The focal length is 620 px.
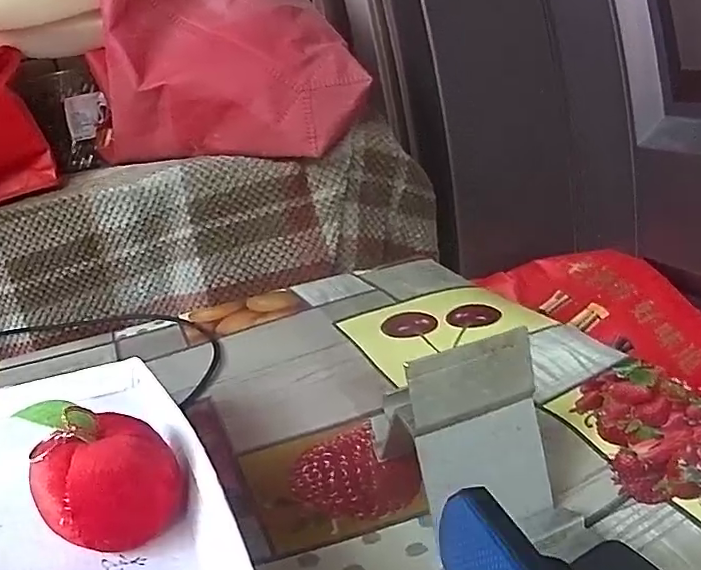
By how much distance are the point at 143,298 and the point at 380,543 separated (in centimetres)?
42.5

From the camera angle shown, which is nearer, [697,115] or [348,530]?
[348,530]

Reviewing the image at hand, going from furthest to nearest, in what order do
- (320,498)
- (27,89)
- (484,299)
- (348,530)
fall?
1. (27,89)
2. (484,299)
3. (320,498)
4. (348,530)

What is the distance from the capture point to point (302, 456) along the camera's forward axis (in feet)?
0.998

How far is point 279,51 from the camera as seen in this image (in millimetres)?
553

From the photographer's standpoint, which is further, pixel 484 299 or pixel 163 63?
pixel 163 63

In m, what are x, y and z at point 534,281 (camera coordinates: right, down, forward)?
(0.204, -0.005, 0.659)

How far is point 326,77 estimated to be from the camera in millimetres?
559

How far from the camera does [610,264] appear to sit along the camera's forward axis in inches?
25.43

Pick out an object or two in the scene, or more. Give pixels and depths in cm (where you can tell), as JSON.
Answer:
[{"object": "cable", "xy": [33, 328]}, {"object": "grey metal bracket", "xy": [480, 435], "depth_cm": 23.7}, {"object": "red bag", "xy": [640, 325], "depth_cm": 56.3}]

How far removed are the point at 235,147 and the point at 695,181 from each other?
1.505 feet

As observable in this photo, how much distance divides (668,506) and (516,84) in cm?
54.0

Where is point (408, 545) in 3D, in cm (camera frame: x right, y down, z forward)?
(2.8, 10.5, 23.7)

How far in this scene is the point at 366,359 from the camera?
0.391 m

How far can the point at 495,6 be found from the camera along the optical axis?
0.636 m

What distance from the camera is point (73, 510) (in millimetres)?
213

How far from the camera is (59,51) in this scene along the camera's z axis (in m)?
0.639

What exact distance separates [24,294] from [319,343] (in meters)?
0.330
